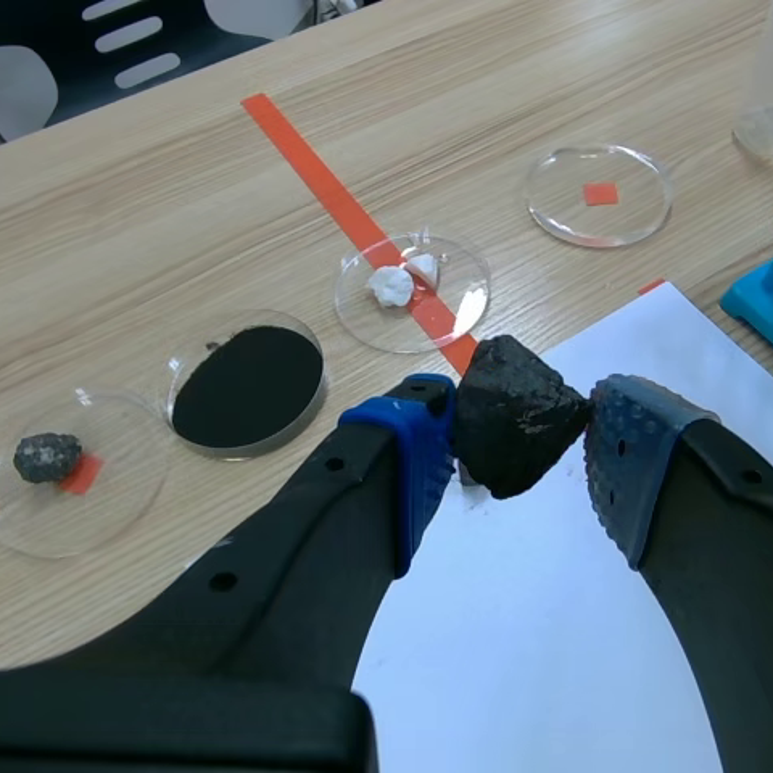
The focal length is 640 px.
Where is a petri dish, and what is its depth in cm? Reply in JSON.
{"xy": [601, 194], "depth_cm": 41.0}
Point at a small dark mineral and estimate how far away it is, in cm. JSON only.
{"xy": [47, 458], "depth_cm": 30.3}
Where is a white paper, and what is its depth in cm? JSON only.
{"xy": [522, 653], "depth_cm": 26.3}
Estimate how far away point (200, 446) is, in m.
0.317
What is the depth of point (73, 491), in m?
0.312
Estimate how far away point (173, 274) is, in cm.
39.0
